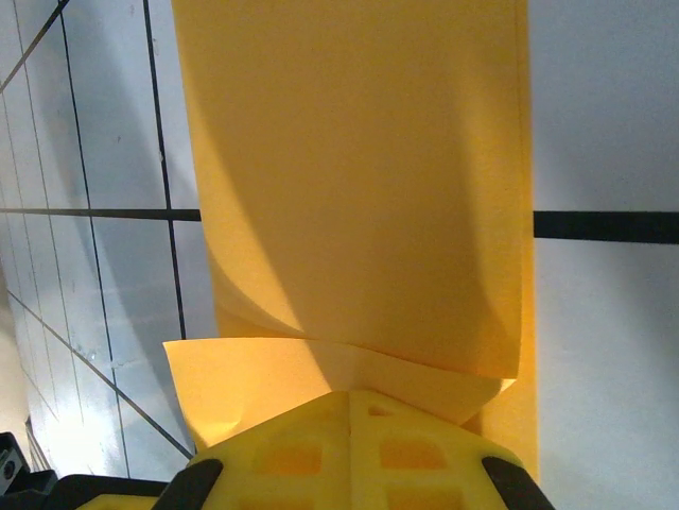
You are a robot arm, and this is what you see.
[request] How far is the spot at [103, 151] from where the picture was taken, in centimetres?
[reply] About 19 cm.
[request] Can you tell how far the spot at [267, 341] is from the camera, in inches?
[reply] About 4 in.
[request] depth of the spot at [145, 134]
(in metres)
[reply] The spot at [145, 134] sits about 0.15 m away.
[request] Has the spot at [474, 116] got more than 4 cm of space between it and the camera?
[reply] yep
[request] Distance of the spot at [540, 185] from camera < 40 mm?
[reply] nope
